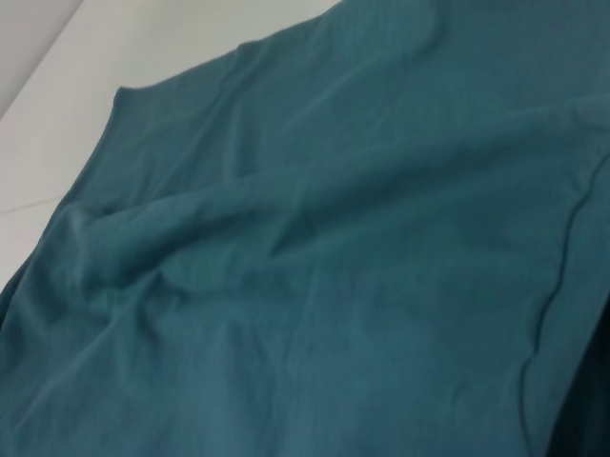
The surface at (582, 376) is how far from the camera? (in centimeters)
About 22.3 cm from the camera.
how far away is the surface at (481, 262) from the camera in this shot
(in centimeters)
Its depth is about 27.6 cm.
Say the depth of the surface at (100, 52). (in centimeters)
Roughly 83.7 cm from the viewpoint.
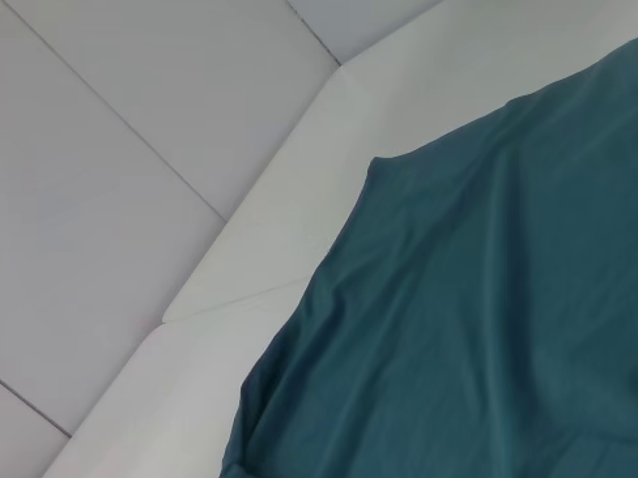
The surface at (72, 72) is how far from the camera? (in centimeters)
About 107.6 cm from the camera.
how far away is the surface at (394, 64) from the camera in this shot
(in centimeters)
Its depth is about 114.7 cm.
Say the depth of the surface at (368, 368). (in centimeters)
Roughly 58.0 cm from the viewpoint.
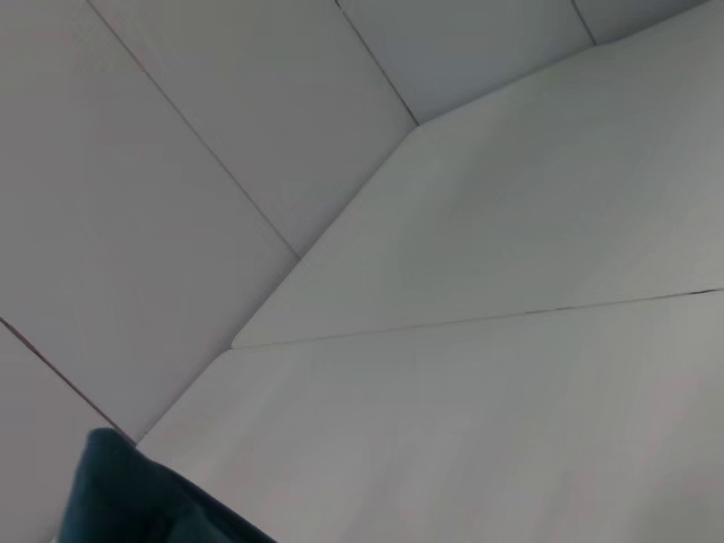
The surface at (356, 122) is how far from the camera? (in centimeters)
About 122.3 cm from the camera.
how far away is the surface at (639, 417) from the camera in this shot
(in centimeters)
Its depth is about 41.7 cm.
Say the depth of the surface at (329, 463). (in centimeters)
Roughly 59.4 cm from the viewpoint.
